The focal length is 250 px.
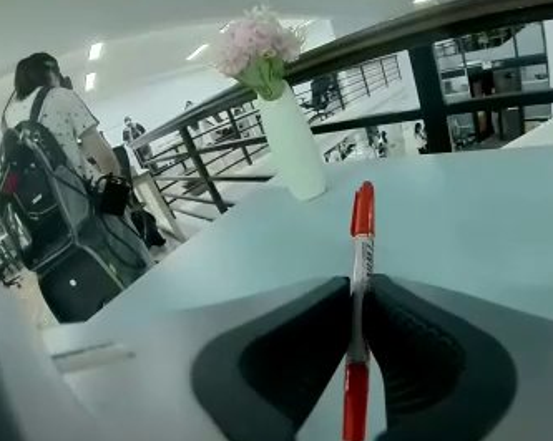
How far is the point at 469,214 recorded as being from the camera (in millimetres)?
241

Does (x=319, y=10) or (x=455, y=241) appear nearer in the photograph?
(x=455, y=241)

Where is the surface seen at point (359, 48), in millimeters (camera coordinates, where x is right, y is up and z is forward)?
(183, 419, 500)

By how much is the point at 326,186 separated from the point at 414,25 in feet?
1.33

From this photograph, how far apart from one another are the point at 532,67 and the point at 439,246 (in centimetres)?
908.3

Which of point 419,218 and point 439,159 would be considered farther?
point 439,159

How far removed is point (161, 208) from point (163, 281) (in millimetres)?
2161

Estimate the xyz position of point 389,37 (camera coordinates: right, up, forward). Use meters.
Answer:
(0.235, 0.414, 0.431)

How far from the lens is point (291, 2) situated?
356.3 cm

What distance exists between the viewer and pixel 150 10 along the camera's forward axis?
8.474ft

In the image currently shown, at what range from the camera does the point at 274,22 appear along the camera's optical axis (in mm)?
270

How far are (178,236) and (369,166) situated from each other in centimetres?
231.1

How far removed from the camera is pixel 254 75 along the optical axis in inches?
12.40

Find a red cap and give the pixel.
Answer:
(364,208)

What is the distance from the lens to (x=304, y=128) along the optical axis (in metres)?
0.40

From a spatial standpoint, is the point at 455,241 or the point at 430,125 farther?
the point at 430,125

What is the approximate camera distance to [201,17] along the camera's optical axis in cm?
299.3

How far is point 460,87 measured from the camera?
6.04 meters
